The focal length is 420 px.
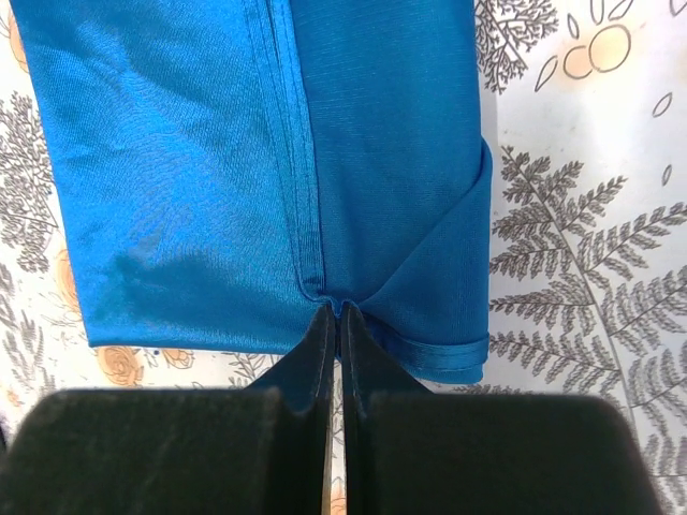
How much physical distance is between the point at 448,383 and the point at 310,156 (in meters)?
0.09

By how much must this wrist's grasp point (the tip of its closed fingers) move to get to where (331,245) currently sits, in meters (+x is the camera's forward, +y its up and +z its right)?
(0.000, 0.025, -0.003)

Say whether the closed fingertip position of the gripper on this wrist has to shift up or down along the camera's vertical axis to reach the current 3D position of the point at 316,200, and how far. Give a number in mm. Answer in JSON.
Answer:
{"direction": "up", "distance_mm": 41}

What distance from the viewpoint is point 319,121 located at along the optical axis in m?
0.14

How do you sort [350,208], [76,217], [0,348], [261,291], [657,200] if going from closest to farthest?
[657,200], [350,208], [261,291], [76,217], [0,348]

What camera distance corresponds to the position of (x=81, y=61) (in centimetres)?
16.5

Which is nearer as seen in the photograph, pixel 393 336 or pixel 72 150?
pixel 393 336

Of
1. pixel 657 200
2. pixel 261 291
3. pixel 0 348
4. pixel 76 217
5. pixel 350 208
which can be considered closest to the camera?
pixel 657 200

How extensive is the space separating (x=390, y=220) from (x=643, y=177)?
0.07 metres

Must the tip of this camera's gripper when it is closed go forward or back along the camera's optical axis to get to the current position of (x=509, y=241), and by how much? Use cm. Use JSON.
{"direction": "back", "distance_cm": 1.8}

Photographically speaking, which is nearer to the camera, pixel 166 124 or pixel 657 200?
pixel 657 200

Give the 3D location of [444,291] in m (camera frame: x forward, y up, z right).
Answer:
(0.134, -0.009, 0.032)

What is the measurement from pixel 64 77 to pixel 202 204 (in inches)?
3.10

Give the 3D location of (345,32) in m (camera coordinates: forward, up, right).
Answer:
(0.131, 0.072, 0.000)

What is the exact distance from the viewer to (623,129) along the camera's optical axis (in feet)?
0.37

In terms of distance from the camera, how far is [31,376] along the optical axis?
0.23m

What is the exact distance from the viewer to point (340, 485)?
0.10 m

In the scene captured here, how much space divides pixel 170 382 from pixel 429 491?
194mm

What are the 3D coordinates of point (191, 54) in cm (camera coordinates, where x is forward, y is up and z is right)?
(14.9, 7.4, -5.4)

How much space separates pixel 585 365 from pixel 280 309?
0.350 feet

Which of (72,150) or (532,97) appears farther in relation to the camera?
(72,150)

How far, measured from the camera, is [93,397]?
0.109ft

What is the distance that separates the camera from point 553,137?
120 mm

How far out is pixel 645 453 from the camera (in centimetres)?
13.3

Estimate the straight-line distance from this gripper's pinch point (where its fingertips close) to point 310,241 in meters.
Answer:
0.03

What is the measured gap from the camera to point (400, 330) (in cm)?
14.3

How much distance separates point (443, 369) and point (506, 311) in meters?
0.03
